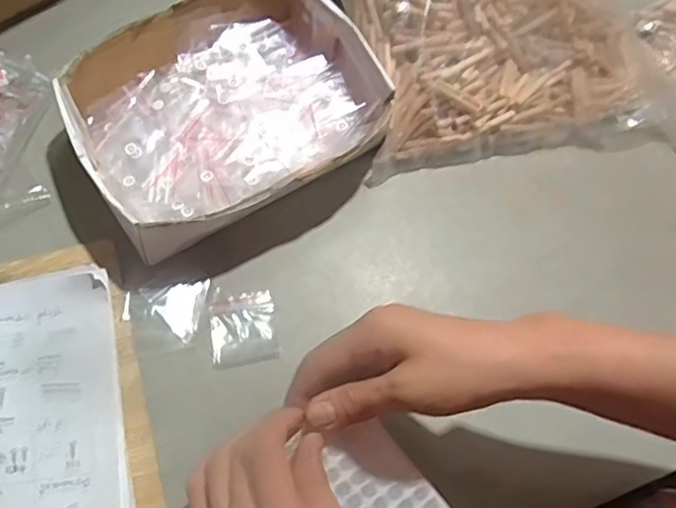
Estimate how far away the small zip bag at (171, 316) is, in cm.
48.4
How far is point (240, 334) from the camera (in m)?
0.480
